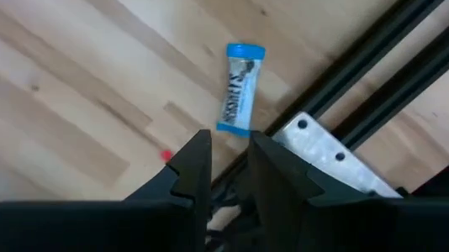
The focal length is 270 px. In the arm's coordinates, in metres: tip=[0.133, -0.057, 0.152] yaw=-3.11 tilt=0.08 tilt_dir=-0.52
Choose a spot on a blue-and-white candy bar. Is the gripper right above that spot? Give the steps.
Blue-and-white candy bar: at (241, 100)
Going straight down, the gripper lands at: (232, 68)
Error right in the image ~ 0.009 m
Error up in the image ~ -0.030 m
Image right, in the arm's axes = (cos(yaw), sin(yaw)) = (cos(-3.11), sin(-3.11)) = (-1.000, -0.032)
Image up, in the arm's axes = (-sin(yaw), cos(yaw)) = (0.032, -1.000)
Move = error right * image right + error up * image up = 0.009 * (-1.000, -0.032) + (-0.030) * (0.032, -1.000) = (-0.010, 0.030) m
Goal = tip + move = (0.133, -0.057) + (-0.010, 0.030) = (0.123, -0.027) m
Distance to move = sqrt((-0.010)**2 + 0.030**2) = 0.032 m
Lined up (within 0.02 m)? 0.032 >= 0.02, so no
